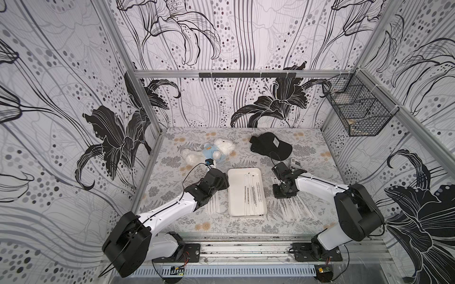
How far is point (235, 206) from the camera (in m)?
0.886
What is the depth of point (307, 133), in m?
1.221
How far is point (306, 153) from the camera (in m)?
1.106
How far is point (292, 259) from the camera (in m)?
0.740
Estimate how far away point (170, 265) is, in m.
0.727
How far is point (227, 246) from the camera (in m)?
0.782
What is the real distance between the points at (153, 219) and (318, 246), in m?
0.604
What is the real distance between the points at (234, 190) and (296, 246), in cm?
38.0
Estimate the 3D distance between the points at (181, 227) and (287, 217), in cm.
51.3
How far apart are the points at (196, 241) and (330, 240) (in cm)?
56.2
